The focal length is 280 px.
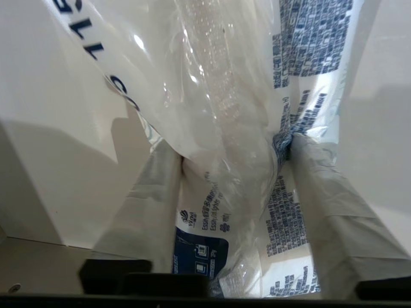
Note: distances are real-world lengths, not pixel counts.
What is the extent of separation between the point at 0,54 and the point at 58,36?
0.04 m

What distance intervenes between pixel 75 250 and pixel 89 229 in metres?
0.02

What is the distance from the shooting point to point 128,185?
170 millimetres

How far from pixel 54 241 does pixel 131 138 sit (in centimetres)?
12.7

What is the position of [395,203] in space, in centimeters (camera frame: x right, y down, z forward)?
(9.3, 2.4, 13.3)

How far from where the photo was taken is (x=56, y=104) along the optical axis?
0.15 metres

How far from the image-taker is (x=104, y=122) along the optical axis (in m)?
0.15

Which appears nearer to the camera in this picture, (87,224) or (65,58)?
(65,58)

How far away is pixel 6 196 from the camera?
20.2cm

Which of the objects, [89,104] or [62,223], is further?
[62,223]

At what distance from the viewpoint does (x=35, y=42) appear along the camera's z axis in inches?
5.12

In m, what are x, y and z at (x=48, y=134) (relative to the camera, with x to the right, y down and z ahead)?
(-0.090, -0.011, 0.160)

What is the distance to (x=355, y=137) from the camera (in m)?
0.12

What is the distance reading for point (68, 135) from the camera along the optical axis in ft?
0.52

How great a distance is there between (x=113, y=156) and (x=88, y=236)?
0.282 feet

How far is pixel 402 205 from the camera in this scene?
0.13m

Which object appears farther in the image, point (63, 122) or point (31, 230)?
point (31, 230)

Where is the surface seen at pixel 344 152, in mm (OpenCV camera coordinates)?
(64, 0, 127)

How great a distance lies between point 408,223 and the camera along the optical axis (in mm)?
137

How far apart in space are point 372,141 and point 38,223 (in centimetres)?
22.6
